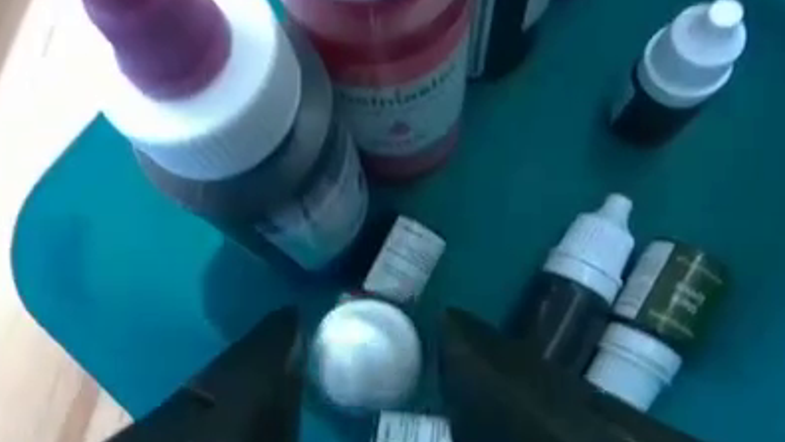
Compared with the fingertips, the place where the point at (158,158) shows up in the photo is higher.
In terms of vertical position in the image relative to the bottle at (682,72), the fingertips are further down.
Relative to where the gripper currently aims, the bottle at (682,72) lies 3 inches to the right and 2 inches up.
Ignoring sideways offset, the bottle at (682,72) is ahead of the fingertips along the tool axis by 2 inches.
